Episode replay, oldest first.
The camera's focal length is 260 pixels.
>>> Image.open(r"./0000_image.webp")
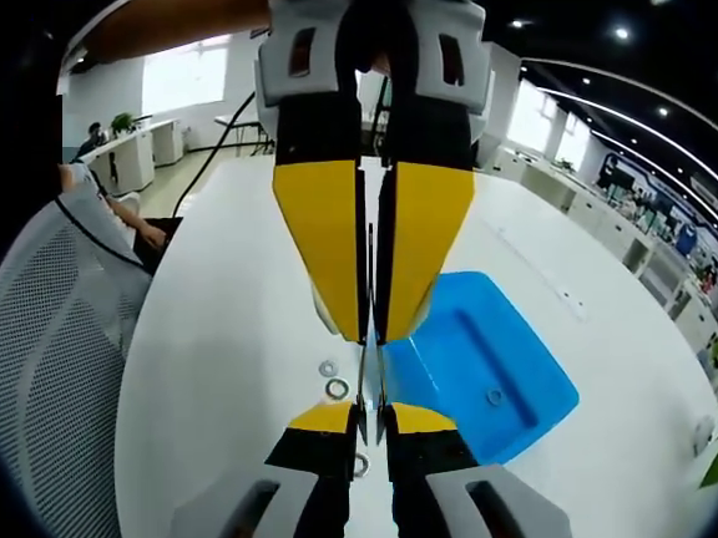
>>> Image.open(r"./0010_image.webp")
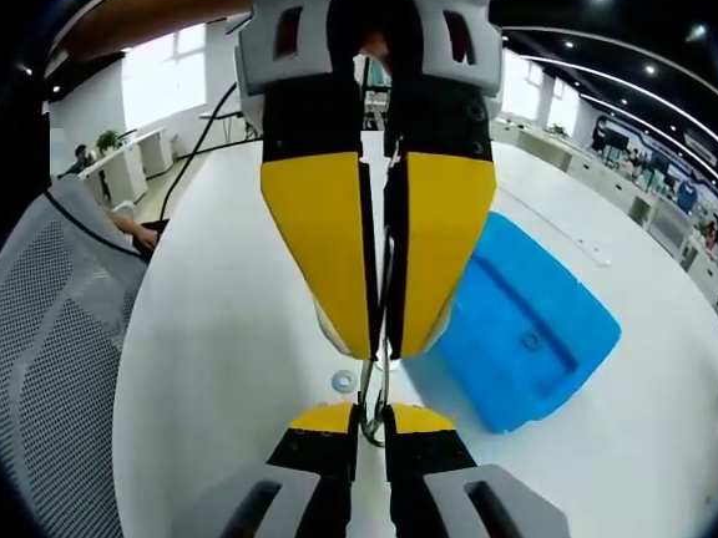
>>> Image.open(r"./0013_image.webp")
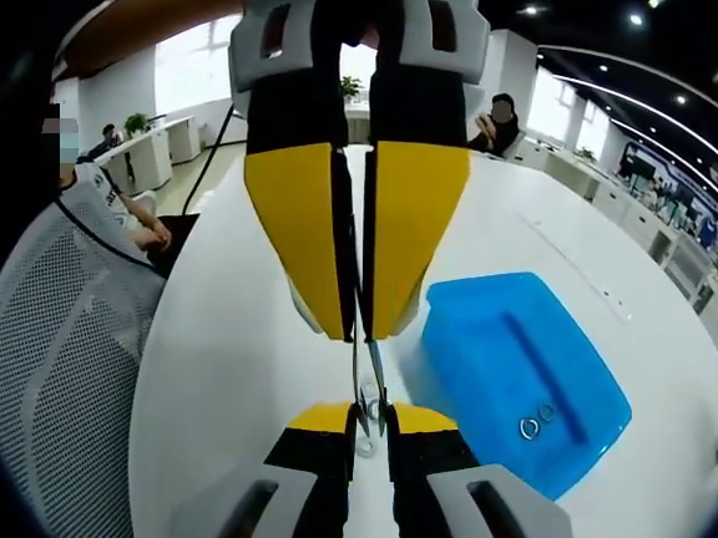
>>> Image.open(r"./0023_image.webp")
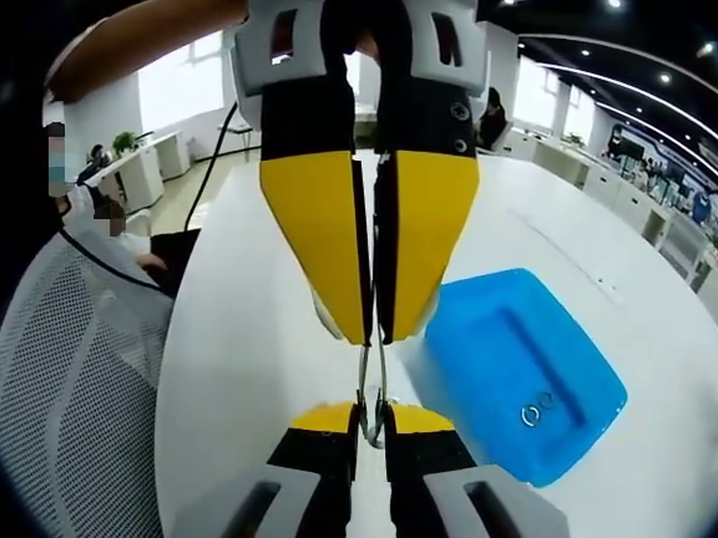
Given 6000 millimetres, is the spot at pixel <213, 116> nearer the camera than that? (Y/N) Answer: Y
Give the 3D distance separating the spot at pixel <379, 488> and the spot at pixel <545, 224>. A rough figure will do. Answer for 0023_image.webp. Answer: 524 millimetres
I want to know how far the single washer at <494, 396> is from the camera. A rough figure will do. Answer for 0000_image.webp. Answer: 193 millimetres
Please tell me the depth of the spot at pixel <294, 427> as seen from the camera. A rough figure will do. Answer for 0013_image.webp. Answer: 78 millimetres
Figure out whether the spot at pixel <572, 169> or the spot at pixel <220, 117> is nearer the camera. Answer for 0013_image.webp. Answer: The spot at pixel <572, 169>
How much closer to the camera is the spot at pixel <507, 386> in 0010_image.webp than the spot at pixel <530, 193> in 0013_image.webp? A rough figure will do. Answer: 478 millimetres
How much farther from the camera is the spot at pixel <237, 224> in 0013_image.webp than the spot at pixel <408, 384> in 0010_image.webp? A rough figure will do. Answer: 189 millimetres
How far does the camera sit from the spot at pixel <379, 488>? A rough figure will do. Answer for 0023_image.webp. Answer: 127 millimetres
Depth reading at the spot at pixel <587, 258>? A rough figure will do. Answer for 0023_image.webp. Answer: 344 millimetres
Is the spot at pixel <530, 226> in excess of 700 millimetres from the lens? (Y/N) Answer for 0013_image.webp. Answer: N
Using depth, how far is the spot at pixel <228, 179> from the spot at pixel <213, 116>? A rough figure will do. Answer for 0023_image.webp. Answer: 4071 millimetres
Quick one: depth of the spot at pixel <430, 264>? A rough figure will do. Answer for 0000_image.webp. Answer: 66 millimetres
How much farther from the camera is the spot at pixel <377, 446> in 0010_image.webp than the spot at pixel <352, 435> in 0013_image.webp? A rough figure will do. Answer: 41 millimetres
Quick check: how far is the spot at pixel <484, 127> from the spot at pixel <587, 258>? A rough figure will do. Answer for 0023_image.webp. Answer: 2013 millimetres
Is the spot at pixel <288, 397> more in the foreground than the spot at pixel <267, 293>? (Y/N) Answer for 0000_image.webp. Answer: Y
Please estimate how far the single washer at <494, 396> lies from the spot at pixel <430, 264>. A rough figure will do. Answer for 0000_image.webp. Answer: 198 millimetres
